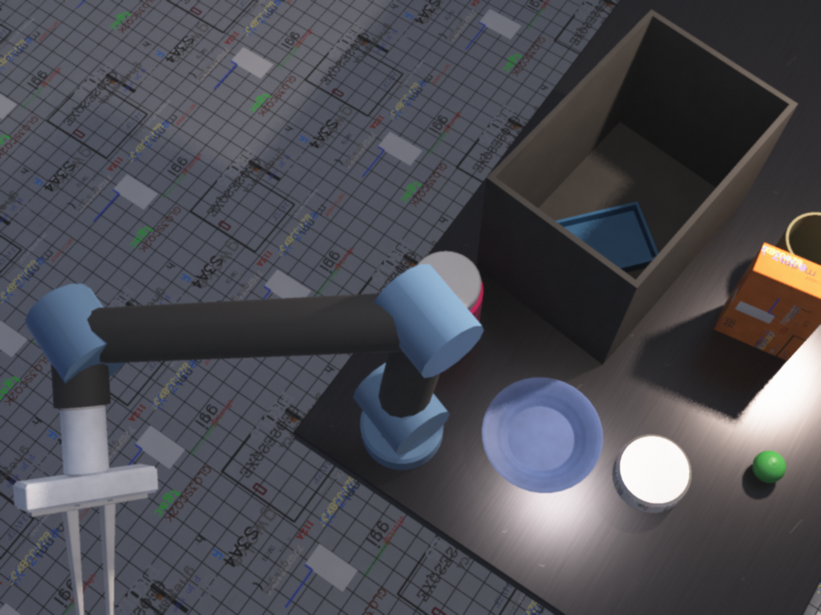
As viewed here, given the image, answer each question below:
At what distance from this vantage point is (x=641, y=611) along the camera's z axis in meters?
1.177

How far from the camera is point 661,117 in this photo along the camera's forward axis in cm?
136.3

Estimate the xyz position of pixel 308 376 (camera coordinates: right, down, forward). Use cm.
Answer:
(-19.4, 13.2, 203.0)

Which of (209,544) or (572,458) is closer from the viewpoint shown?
(572,458)

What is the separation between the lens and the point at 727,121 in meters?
1.279

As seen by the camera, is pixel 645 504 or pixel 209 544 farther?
pixel 209 544

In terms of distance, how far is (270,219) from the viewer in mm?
2170

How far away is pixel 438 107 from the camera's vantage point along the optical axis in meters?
2.278

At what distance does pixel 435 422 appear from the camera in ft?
3.813

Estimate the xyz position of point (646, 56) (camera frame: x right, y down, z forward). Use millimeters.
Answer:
(286, -305, 1296)

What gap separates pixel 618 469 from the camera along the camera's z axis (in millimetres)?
1208

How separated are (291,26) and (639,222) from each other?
1.258m

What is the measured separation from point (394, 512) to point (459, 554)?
136mm

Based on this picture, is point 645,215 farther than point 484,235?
Yes

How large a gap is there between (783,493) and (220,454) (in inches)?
42.38

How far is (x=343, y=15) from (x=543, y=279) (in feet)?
4.378

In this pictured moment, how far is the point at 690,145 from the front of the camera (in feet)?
4.474
